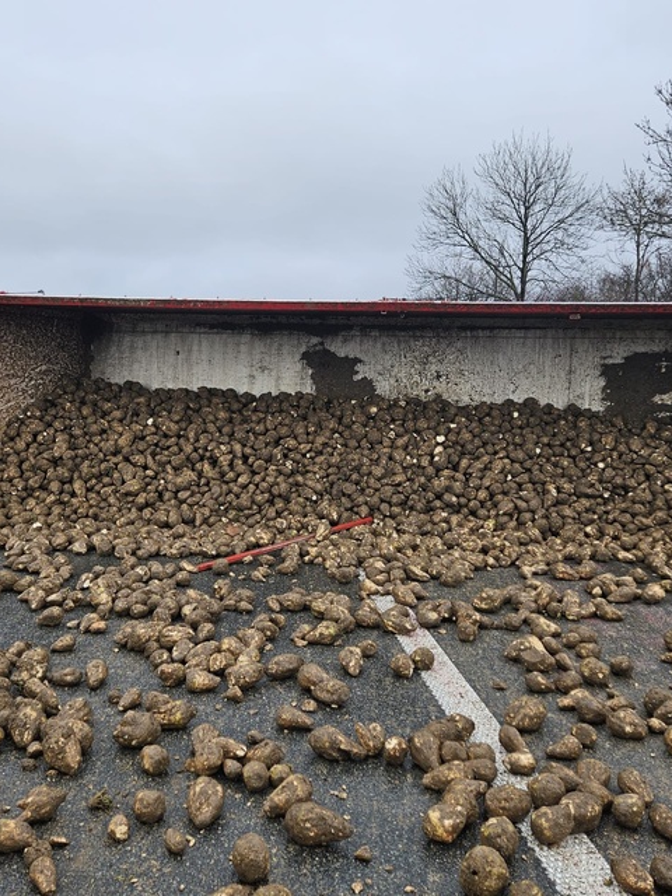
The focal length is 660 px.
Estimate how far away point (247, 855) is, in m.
1.90
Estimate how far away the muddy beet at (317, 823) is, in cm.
203.5
